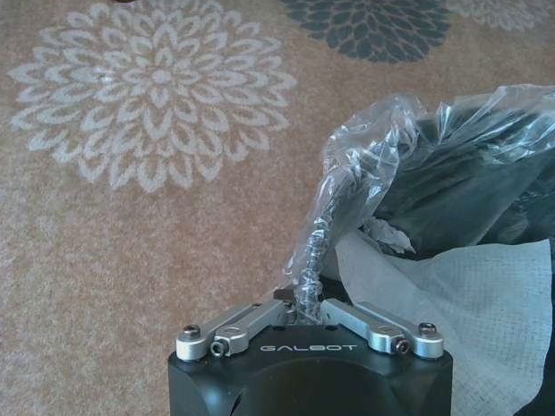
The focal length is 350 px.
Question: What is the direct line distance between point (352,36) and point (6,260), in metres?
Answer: 0.690

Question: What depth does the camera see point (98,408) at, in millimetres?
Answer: 378

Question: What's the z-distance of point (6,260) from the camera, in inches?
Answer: 17.1

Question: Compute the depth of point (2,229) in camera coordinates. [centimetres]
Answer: 45.0

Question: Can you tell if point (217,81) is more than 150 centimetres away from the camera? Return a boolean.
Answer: false

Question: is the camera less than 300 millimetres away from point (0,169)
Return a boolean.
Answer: false

